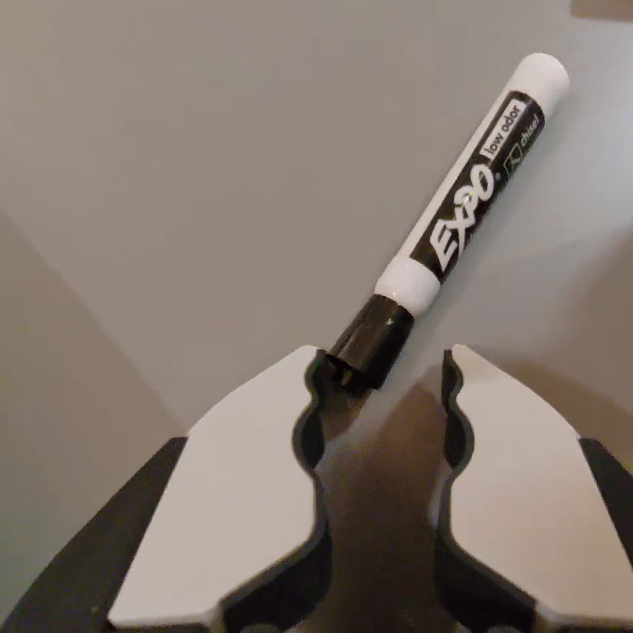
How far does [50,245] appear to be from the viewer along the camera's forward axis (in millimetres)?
170

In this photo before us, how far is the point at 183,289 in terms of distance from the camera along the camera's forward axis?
0.161m

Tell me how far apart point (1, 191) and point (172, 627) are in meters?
0.162

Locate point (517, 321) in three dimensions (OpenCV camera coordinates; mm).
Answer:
(65, 2, 145)

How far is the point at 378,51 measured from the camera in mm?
181

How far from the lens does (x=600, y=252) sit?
0.149 metres

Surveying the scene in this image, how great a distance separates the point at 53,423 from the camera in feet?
0.498

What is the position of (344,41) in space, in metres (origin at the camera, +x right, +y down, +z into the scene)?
(0.013, -0.093, 0.183)

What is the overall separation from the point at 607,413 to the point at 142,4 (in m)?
0.210

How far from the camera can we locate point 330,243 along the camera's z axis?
0.526 ft

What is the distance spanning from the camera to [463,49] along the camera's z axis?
0.583 ft

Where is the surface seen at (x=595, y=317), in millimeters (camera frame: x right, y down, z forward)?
(91, 1, 142)

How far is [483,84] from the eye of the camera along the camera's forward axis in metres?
0.172

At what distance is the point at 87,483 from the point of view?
0.145 meters
